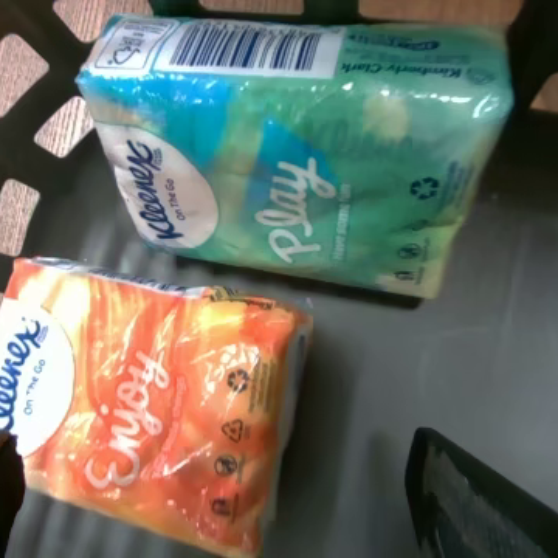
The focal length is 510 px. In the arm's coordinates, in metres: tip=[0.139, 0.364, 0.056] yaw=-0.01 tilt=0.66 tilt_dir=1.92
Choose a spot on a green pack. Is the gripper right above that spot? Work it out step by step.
Green pack: pixel (298, 138)
Going straight down, the gripper lands at: (218, 452)
Error right in the picture ≈ 0.018 m
Error up in the picture ≈ 0.056 m
Picture right, in the arm's axes = (cos(yaw), sin(yaw)) = (cos(-0.01), sin(-0.01)) = (1.000, -0.010)
Picture up, in the arm's axes = (-sin(yaw), cos(yaw)) = (0.010, 1.000)
Move = error right * picture right + error up * picture up = 0.018 * (1.000, -0.010) + 0.056 * (0.010, 1.000) = (0.019, 0.056) m
New position = tip + move = (0.139, 0.364) + (0.019, 0.056) = (0.158, 0.420) m
Length of the move = sqrt(0.019^2 + 0.056^2) = 0.059 m
Lined up (within 0.02 m)? 0.059 >= 0.02, so no
